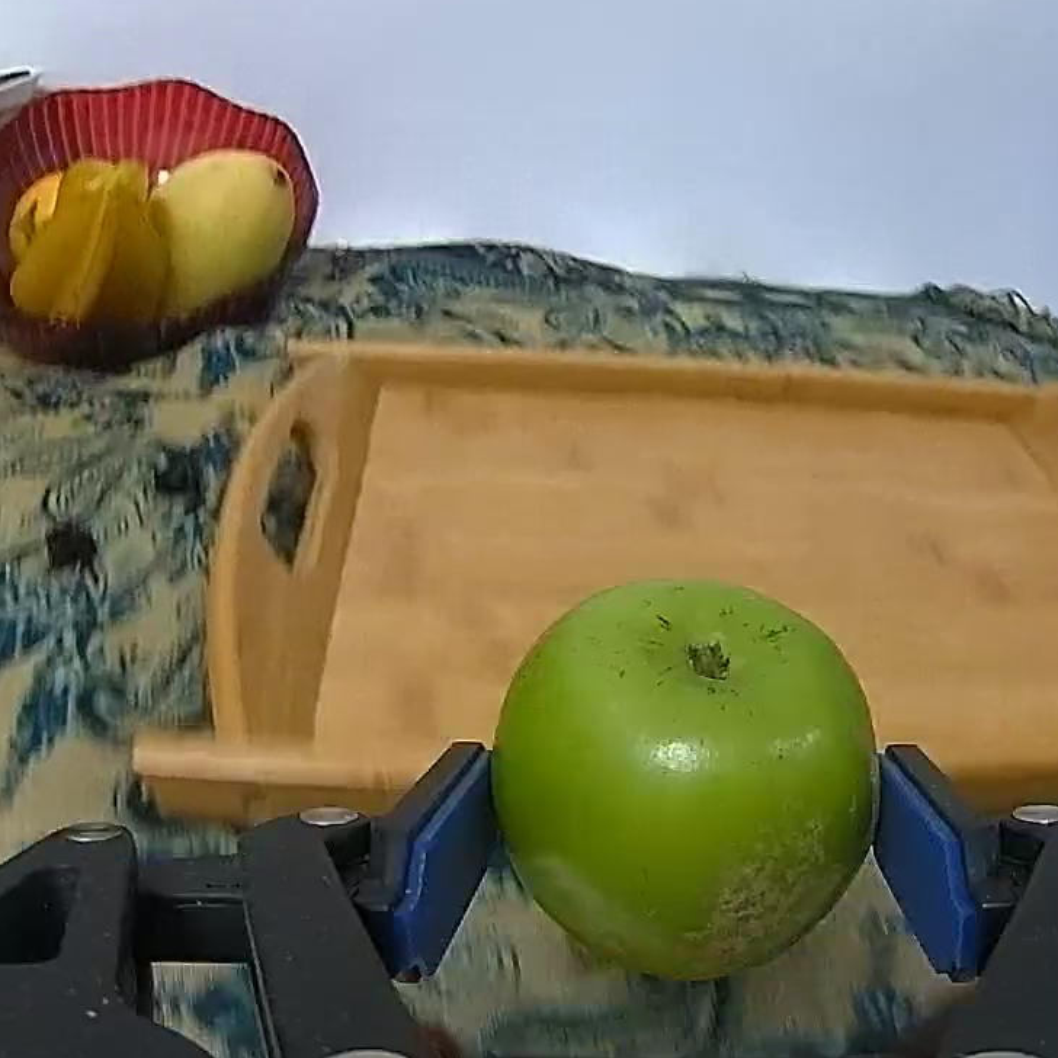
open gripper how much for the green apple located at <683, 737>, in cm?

5.0

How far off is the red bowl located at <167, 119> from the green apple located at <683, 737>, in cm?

63.7

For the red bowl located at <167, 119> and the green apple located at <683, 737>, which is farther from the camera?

red bowl

